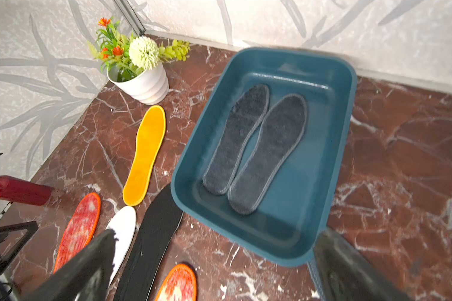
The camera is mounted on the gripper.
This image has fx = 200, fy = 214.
the grey felt insole at pixel (249, 110) side relative to gripper (left/right): right
fingertip plane to the grey felt insole at pixel (249, 110): 35.0 cm
